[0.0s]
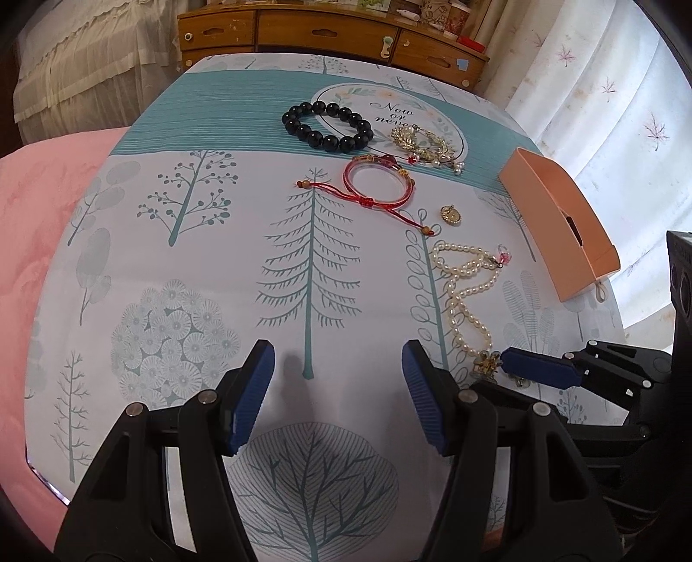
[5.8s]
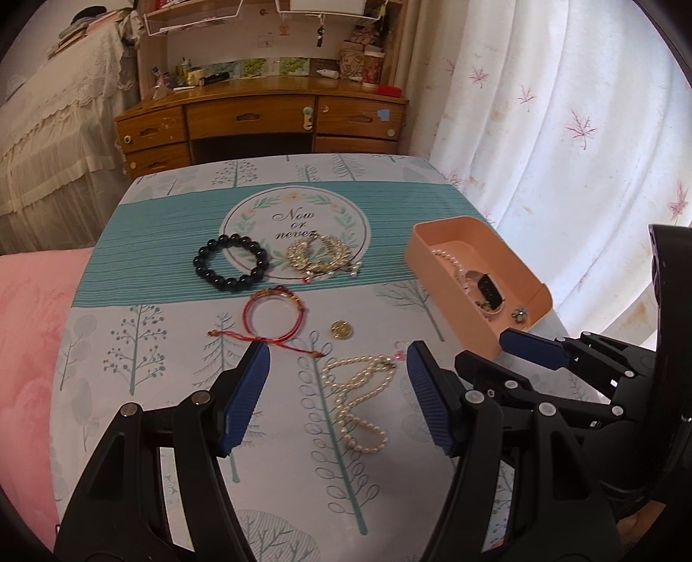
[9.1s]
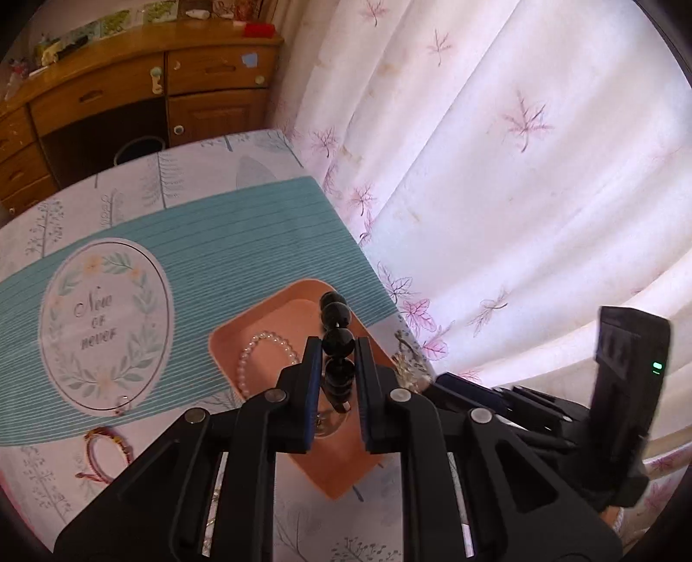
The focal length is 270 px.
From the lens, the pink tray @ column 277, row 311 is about 10.9 inches away.
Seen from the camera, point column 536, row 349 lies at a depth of 9.9 inches.
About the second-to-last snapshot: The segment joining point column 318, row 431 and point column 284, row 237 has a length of 9.3 inches.
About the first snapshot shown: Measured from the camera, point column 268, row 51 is 28.2 inches away.
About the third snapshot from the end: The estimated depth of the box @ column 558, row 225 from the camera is 7.7 inches.
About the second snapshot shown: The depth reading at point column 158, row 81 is 29.8 inches.
